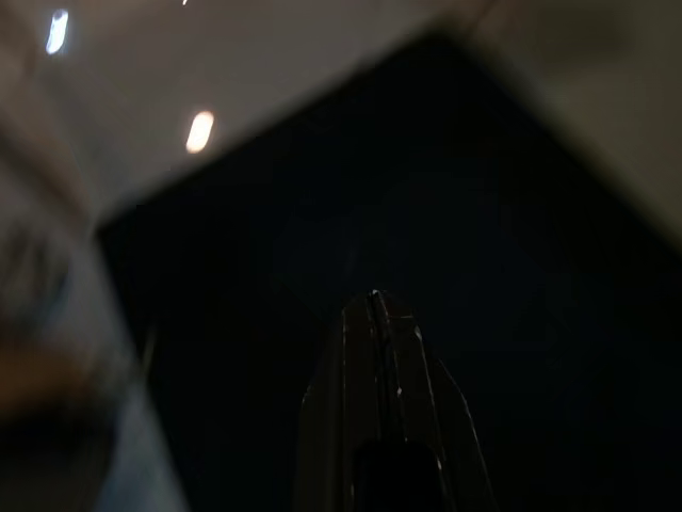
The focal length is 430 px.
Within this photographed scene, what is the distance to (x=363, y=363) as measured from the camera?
0.079 metres

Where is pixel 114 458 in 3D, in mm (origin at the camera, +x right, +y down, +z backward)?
(-425, 378, -793)

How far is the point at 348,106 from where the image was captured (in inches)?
35.84

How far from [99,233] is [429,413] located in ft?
3.294

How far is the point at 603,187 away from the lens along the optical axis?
2.549 ft

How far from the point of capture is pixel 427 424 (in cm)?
7.0

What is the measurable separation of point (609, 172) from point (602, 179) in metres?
0.021

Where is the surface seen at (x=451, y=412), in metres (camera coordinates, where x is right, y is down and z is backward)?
(0.019, 0.027, -0.075)

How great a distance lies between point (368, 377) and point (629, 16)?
3.671 feet

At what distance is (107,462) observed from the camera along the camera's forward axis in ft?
2.614

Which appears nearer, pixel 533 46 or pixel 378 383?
pixel 378 383

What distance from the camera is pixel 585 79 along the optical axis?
845mm

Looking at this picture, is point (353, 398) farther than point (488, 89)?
No

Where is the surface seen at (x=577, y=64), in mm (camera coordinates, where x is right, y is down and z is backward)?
(480, -390, -857)

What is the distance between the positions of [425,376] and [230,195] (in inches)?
33.80

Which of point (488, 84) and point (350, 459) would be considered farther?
point (488, 84)

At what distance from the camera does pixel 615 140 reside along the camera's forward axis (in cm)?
80.1

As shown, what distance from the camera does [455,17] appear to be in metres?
0.944

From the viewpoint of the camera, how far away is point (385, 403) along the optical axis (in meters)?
0.072

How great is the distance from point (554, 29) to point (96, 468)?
1272mm

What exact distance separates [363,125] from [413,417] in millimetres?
871
